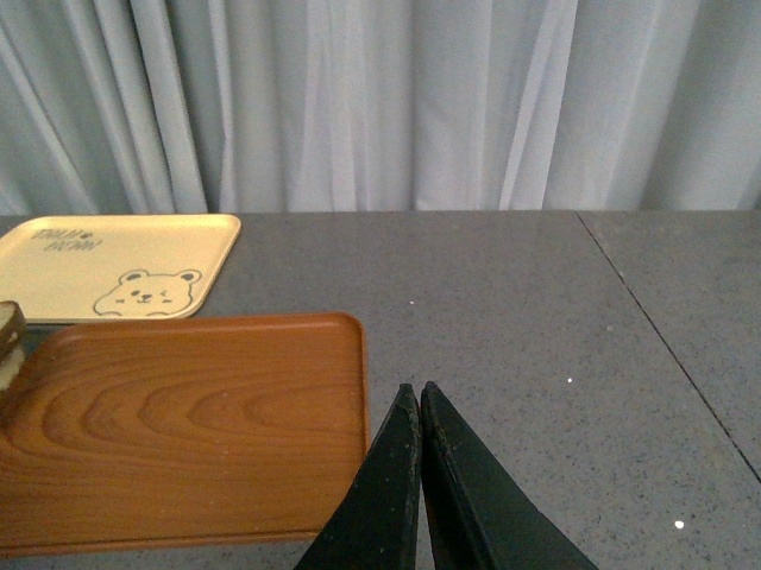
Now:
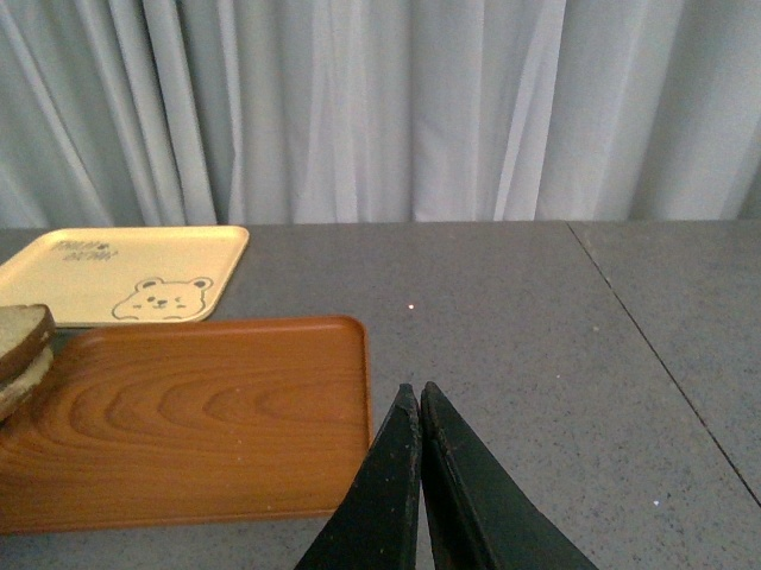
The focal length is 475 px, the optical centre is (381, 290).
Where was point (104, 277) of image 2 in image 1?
[86, 269]
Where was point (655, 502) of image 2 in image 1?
[678, 524]
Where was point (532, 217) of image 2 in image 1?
[539, 206]
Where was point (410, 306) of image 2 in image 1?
[411, 303]
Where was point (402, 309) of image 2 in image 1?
[402, 305]
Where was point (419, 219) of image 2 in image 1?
[420, 207]
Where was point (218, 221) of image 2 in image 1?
[208, 208]
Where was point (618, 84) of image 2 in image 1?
[636, 64]
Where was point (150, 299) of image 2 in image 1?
[134, 293]
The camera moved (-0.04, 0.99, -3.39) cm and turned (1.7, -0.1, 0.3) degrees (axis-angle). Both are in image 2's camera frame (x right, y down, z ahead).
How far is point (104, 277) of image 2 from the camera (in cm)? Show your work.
Match in image 1: (86, 269)
Lens distortion: small
Without the rotation = (86, 269) rotated by (-1.7, 0.1, -0.3) degrees = (87, 285)
Disparity in x = 87 - 104 = -17 px
Pixels from centre = 87 - 381 = -294 px
Depth = (focal length · move right - pixels from centre · move ahead) / disparity = (475 · (-0.04) - (-294) · (-3.39)) / (-17) = (-19 - 996.66) / (-17) = -1015.66 / (-17) = 59.7 cm
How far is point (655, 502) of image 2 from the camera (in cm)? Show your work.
Match in image 1: (678, 524)
Lens distortion: small
Without the rotation = (678, 524) rotated by (-1.7, 0.1, -0.3) degrees = (685, 540)
Disparity in y = 540 - 502 = 38 px
Pixels from centre = 540 - 290 = 250 px
Depth = (focal length · move down - pixels from centre · move ahead) / disparity = (475 · 0.99 - 250 · (-3.39)) / 38 = (470.25 - (-847.5)) / 38 = 1317.75 / 38 = 34.7 cm
